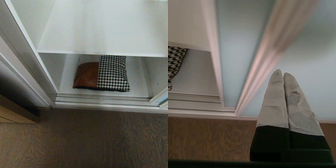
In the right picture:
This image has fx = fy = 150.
From this vantage point, how far off is the spot at <210, 108>? Answer: 0.795 meters.
I'd like the distance from the camera to the spot at <174, 79>. Answer: 0.803 meters.
Estimate the depth separation of the spot at <231, 137> relative to the spot at <189, 31>. Answer: 0.499 meters.
Please report the distance between the lens and the spot at <177, 36>. Answer: 0.333 meters.
So how far is the spot at <210, 108> from the spot at <177, 36>? Answer: 0.518 meters.
Quick one: depth of the spot at <184, 112>? Answer: 0.766 meters.
How much is the distance from the spot at <212, 131> to the spot at <231, 137>? Answer: 0.107 meters.
Work out how far the spot at <212, 131> is from the camera's viewpoint. Answer: 0.833 meters.
